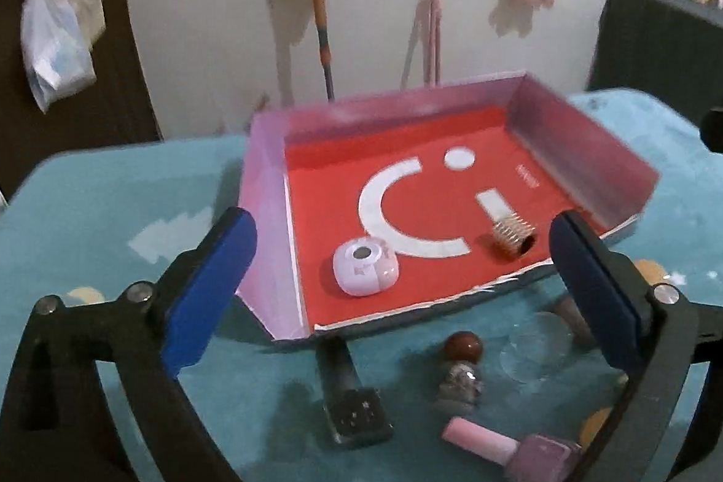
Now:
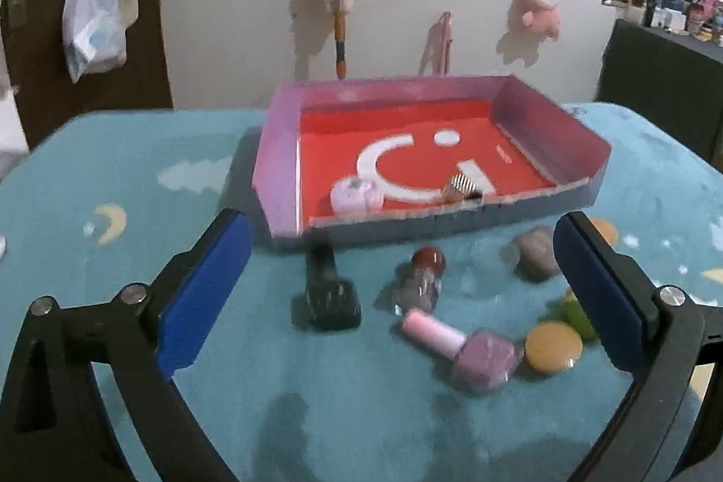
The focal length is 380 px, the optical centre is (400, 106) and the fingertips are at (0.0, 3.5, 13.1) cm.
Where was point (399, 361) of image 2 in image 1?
[443, 474]
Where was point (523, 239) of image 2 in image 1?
[565, 299]
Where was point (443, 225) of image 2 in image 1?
[474, 299]
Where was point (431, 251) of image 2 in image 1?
[465, 336]
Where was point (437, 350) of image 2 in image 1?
[485, 457]
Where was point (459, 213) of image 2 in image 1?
[495, 287]
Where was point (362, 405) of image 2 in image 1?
out of view
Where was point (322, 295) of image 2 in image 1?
[345, 415]
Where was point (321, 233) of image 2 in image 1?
[332, 333]
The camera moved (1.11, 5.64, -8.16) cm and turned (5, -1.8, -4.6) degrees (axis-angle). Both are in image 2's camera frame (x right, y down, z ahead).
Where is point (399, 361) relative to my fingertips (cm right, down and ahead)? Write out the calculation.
Match in image 1: (443, 474)
Lens distortion: too large to triangulate
Estimated depth ≈ 19.7 cm
Right of the camera ≈ 0.0 cm
Down from the camera ≈ 15.9 cm
Offset = (right, down, depth) - fingertips = (0.0, 15.9, 19.7) - (0.0, 3.5, 13.1) = (0.0, 12.4, 6.6) cm
Would the fingertips close on that exact spot? no
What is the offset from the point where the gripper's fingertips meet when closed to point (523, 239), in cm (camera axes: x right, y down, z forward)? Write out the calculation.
Match in image 1: (565, 299)
Lens distortion: too large to triangulate
Estimated depth ≈ 28.0 cm
Right of the camera ≈ 9.9 cm
Down from the camera ≈ 10.7 cm
Offset = (right, down, depth) - fingertips = (9.9, 10.7, 28.0) - (0.0, 3.5, 13.1) = (9.9, 7.2, 14.9) cm
Would the fingertips close on that exact spot? no
